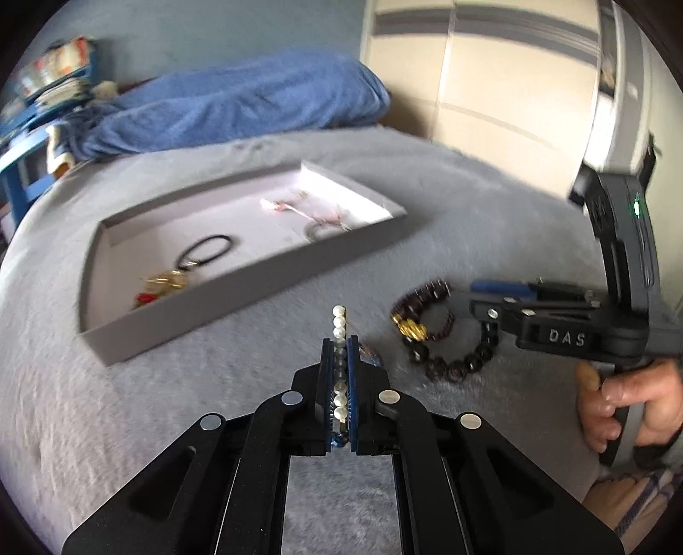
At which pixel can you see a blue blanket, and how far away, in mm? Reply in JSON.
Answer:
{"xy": [239, 103], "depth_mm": 727}

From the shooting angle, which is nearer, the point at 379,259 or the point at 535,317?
the point at 535,317

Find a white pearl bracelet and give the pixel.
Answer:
[338, 321]

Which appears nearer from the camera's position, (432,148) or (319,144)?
(319,144)

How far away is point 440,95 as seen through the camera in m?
1.201

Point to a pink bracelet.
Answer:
(299, 209)

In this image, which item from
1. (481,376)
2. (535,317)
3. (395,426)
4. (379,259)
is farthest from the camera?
(379,259)

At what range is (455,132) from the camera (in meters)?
1.242

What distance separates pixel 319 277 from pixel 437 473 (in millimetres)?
179

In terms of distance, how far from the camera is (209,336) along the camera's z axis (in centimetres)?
15.6

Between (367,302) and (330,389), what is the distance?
11.5cm

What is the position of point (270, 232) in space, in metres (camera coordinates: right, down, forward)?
(-0.072, -0.050, 0.257)

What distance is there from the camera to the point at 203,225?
26.1 centimetres

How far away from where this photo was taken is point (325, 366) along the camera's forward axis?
9.6 cm

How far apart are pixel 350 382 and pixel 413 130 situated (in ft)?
5.886

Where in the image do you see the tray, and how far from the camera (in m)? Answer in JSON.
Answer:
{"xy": [239, 295], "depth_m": 0.169}

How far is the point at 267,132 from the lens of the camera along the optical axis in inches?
31.58

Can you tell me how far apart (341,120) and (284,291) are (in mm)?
932

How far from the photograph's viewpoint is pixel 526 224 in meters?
0.367

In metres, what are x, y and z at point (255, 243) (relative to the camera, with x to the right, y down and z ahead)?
(-0.083, -0.037, 0.241)

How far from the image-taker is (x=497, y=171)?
62.3cm
